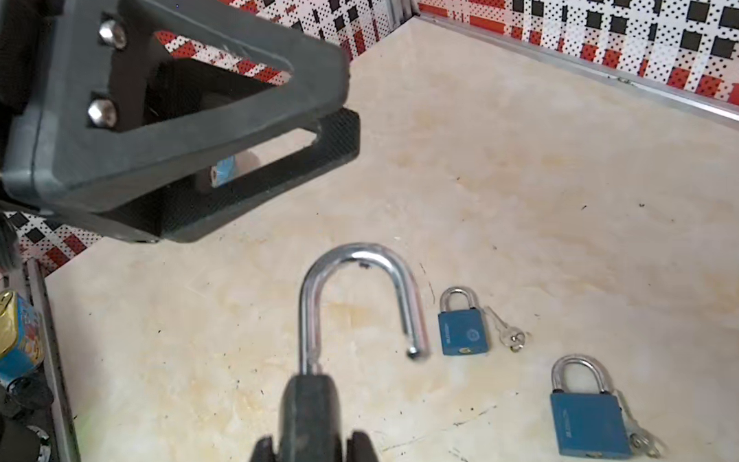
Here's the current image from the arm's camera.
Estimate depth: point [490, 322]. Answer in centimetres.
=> 44.2 centimetres.
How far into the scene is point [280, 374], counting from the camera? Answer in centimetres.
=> 45.1 centimetres.
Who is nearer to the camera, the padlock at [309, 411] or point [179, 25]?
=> The padlock at [309, 411].
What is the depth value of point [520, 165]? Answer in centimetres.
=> 54.8 centimetres.
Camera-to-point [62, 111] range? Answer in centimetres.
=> 10.5 centimetres.
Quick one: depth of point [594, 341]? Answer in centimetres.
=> 41.6 centimetres.
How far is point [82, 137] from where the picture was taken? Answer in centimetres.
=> 10.6 centimetres.
